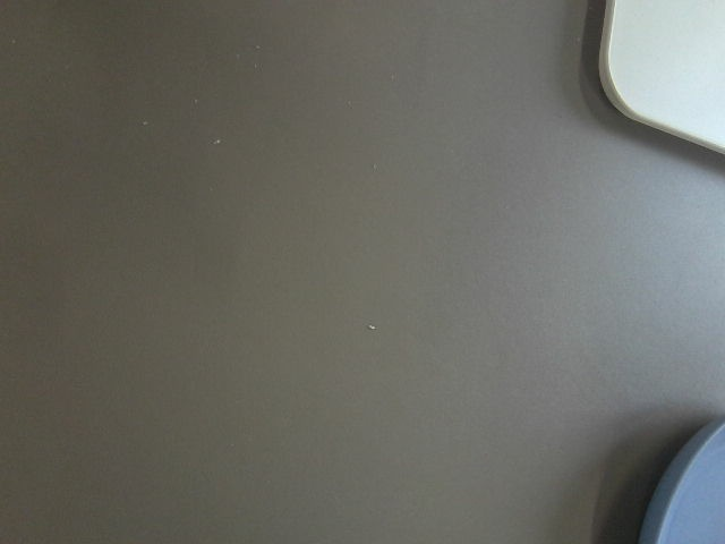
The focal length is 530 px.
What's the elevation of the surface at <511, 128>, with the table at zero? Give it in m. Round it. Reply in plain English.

Its height is 0.00 m.

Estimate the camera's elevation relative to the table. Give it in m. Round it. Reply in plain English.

The camera is at 0.26 m.

